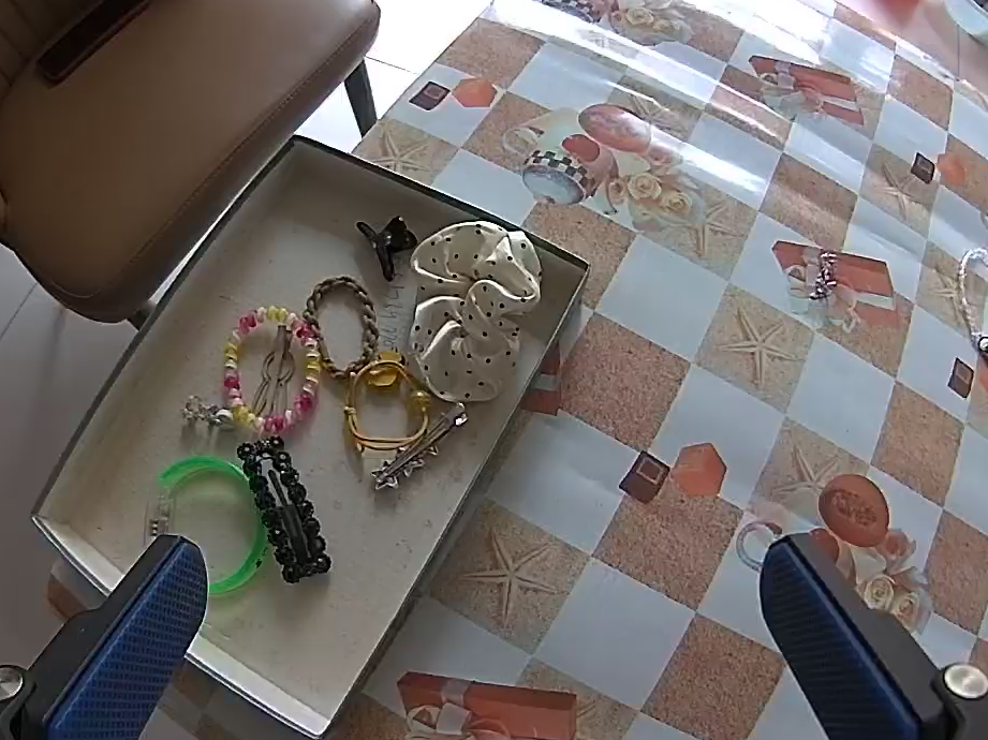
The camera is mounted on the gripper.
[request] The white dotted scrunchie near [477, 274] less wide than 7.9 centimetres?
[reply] yes
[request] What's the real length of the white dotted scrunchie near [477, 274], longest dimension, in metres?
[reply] 0.098 metres
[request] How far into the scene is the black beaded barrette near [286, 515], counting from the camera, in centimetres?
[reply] 33.0 centimetres
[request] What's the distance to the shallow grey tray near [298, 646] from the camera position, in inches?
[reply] 12.6 inches
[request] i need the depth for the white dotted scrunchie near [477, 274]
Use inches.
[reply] 14.2 inches
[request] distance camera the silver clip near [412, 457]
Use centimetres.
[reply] 35.0 centimetres
